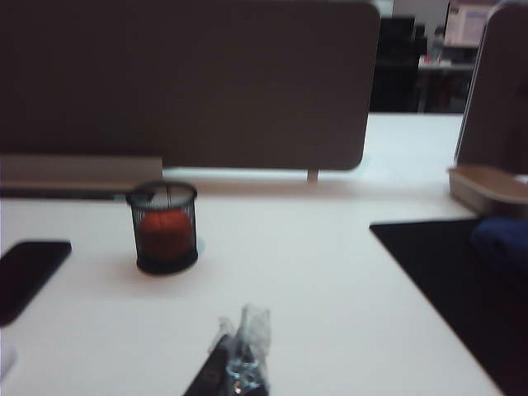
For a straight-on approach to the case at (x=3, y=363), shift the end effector 0.251 meters left and 0.244 meters down.
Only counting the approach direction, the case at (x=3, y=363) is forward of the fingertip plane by 0.156 meters.
